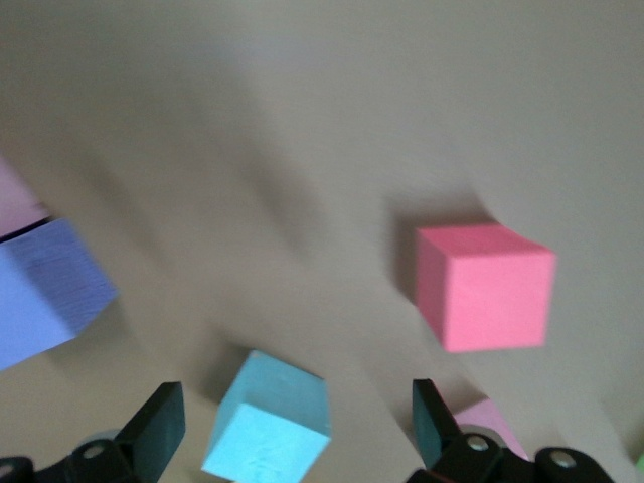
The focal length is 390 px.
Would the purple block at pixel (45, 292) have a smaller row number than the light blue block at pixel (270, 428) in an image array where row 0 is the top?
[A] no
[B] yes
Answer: B
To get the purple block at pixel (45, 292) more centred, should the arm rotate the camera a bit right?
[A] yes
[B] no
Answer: B
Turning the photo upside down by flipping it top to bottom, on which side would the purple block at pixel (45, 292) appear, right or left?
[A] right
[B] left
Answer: B
